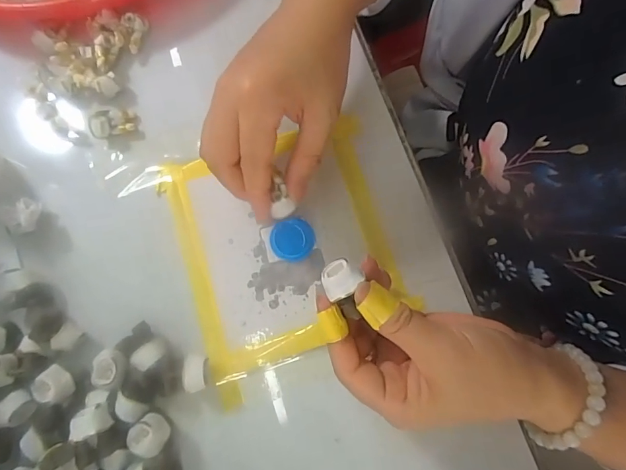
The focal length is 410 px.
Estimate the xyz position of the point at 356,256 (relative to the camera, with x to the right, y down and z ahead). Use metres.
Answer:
(0.029, 0.014, 0.279)

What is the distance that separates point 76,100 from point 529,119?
30.7cm

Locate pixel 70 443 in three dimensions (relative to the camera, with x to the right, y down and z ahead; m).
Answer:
(-0.131, 0.112, 0.215)

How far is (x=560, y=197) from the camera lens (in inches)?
9.32

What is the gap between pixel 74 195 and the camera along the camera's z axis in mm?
294

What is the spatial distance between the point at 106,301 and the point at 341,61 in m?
0.215

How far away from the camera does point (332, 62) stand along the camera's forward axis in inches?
9.31

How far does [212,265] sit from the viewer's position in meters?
0.278

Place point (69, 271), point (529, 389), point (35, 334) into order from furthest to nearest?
point (69, 271)
point (35, 334)
point (529, 389)

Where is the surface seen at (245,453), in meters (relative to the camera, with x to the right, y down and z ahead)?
(-0.042, 0.135, 0.252)

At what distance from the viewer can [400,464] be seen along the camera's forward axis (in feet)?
0.797

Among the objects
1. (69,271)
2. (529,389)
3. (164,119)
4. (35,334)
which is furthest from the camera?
(164,119)

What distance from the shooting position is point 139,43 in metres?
0.313

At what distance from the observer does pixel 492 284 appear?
343mm

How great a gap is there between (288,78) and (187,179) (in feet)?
0.366

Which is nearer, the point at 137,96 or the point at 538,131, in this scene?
the point at 538,131

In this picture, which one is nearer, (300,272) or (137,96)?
(300,272)

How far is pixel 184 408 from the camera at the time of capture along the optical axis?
10.06 inches

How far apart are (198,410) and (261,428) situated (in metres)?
0.041

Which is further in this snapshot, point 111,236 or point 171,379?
point 111,236

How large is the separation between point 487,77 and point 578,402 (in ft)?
0.624

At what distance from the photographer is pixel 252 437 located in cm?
25.4
